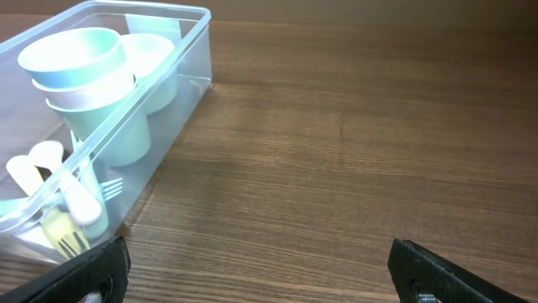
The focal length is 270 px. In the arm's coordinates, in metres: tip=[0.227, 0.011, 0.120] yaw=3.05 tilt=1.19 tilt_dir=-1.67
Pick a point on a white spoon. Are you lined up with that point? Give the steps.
White spoon: pixel (45, 155)
Going straight down, the gripper lands: below the picture
Gap right in the picture: about -0.236 m
Gap up in the picture: about 0.155 m
Picture right, in the arm's axes = (cos(yaw), sin(yaw)) = (cos(3.05), sin(3.05)) = (-0.996, 0.091)
Picture up, in the arm's axes = (-sin(yaw), cos(yaw)) = (-0.091, -0.996)
Move = gap right * picture right + gap up * picture up = -0.236 * (-0.996, 0.091) + 0.155 * (-0.091, -0.996) = (0.221, -0.176) m
Goal = tip + move = (0.227, 0.011) + (0.221, -0.176) = (0.448, -0.165) m
Distance to move = sqrt(0.221^2 + (-0.176)^2) = 0.283 m
Lined up (within 0.02 m)? 0.283 >= 0.02, so no
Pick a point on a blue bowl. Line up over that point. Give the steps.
Blue bowl: pixel (77, 55)
Going straight down, the gripper lands: below the picture
Gap right in the picture: about -0.174 m
Gap up in the picture: about 0.194 m
Picture right, in the arm's axes = (cos(yaw), sin(yaw)) = (cos(3.05), sin(3.05)) = (-0.996, 0.091)
Picture up, in the arm's axes = (-sin(yaw), cos(yaw)) = (-0.091, -0.996)
Move = gap right * picture right + gap up * picture up = -0.174 * (-0.996, 0.091) + 0.194 * (-0.091, -0.996) = (0.156, -0.209) m
Goal = tip + move = (0.227, 0.011) + (0.156, -0.209) = (0.383, -0.198) m
Distance to move = sqrt(0.156^2 + (-0.209)^2) = 0.261 m
Already lined up (within 0.02 m)? 0.261 >= 0.02, so no
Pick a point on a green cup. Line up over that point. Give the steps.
Green cup: pixel (128, 146)
Going straight down, the gripper lands: below the picture
Gap right in the picture: about -0.114 m
Gap up in the picture: about 0.118 m
Picture right, in the arm's axes = (cos(yaw), sin(yaw)) = (cos(3.05), sin(3.05)) = (-0.996, 0.091)
Picture up, in the arm's axes = (-sin(yaw), cos(yaw)) = (-0.091, -0.996)
Move = gap right * picture right + gap up * picture up = -0.114 * (-0.996, 0.091) + 0.118 * (-0.091, -0.996) = (0.103, -0.128) m
Goal = tip + move = (0.227, 0.011) + (0.103, -0.128) = (0.330, -0.117) m
Distance to move = sqrt(0.103^2 + (-0.128)^2) = 0.164 m
Already lined up (within 0.02 m)? 0.164 >= 0.02, so no
